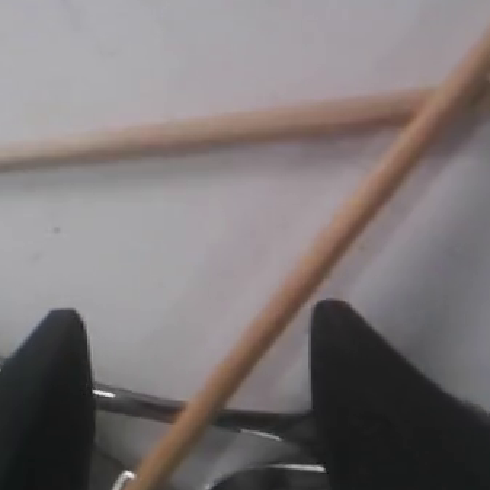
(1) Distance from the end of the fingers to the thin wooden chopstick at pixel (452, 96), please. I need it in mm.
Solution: 94 mm
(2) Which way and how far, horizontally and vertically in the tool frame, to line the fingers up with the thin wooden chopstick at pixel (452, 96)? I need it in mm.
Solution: right 61 mm and up 40 mm
